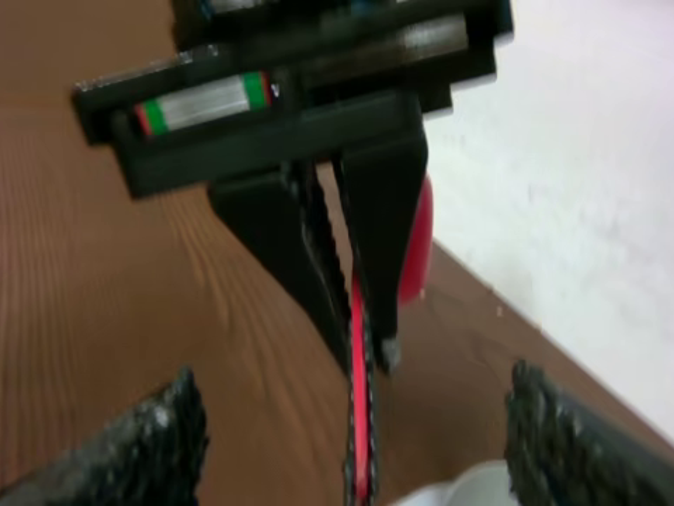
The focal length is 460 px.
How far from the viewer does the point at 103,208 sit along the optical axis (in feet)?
1.765

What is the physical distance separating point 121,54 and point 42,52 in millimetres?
103

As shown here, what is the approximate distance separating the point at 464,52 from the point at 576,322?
48.7 centimetres

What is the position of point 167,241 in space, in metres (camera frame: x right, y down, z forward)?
(-0.189, -0.013, 0.514)

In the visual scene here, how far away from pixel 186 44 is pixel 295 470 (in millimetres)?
294

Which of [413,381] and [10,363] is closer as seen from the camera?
[10,363]

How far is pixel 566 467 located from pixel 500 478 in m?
0.220

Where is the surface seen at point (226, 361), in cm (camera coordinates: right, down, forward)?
(-9.3, 9.2, 38.8)

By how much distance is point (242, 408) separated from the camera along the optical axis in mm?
353

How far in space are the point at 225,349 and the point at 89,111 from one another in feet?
1.063

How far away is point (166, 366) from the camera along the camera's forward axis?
1.215 feet

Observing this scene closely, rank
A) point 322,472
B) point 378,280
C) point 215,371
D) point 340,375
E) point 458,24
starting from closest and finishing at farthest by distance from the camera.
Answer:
point 458,24, point 378,280, point 322,472, point 215,371, point 340,375

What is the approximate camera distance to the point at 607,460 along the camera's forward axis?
0.202 feet

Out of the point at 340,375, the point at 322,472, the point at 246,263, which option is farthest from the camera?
the point at 246,263

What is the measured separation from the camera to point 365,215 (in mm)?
111

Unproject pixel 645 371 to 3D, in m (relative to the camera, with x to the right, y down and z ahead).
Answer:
(0.314, 0.121, 0.454)

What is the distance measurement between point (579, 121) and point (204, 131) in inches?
19.08

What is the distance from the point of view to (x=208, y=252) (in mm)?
514

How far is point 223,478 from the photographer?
0.305 m

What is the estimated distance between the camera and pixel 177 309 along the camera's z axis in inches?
16.83

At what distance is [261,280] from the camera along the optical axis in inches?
19.45

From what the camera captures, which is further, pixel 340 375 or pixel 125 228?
pixel 125 228
